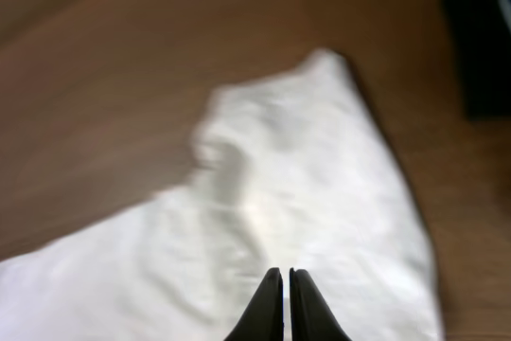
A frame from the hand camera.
Prompt: Straight-line distance, gripper fingertips to the white fabric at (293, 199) in cm?
Response: 11.0 centimetres.

